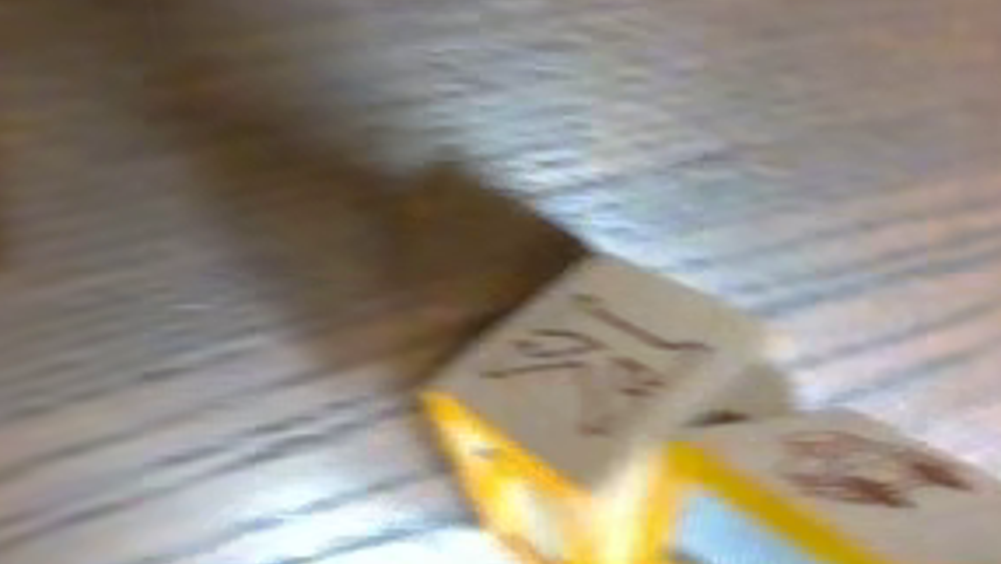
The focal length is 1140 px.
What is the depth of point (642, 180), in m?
0.150
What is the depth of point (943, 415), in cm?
21.1
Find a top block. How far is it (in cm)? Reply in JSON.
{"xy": [628, 355], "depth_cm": 13.2}
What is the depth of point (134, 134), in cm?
11.1
